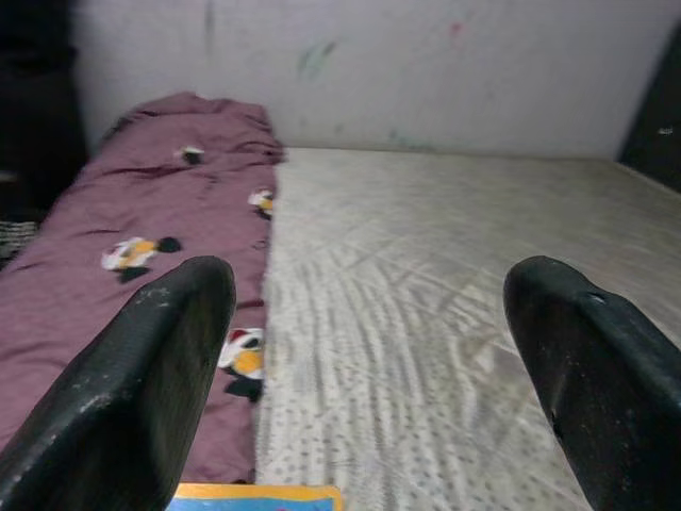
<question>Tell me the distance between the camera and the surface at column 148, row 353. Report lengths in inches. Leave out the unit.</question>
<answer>2.4</answer>
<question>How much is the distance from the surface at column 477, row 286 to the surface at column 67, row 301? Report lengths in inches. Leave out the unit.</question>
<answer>26.3</answer>
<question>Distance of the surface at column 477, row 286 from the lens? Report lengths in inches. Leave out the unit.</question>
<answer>30.8</answer>
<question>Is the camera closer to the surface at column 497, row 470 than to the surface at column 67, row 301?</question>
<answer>Yes.</answer>
